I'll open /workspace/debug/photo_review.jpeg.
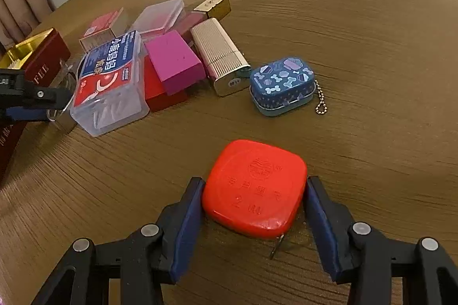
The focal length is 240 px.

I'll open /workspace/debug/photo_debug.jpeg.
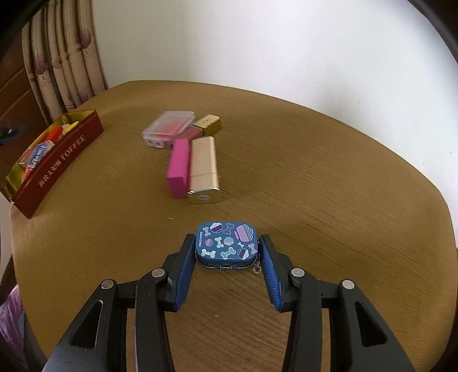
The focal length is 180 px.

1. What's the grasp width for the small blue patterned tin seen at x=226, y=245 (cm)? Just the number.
3.7
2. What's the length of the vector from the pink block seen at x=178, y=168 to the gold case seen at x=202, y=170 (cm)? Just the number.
2.3
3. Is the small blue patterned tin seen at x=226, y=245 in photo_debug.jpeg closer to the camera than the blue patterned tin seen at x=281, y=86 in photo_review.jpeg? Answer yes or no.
yes
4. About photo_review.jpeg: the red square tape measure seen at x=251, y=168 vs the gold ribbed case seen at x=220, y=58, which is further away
gold ribbed case
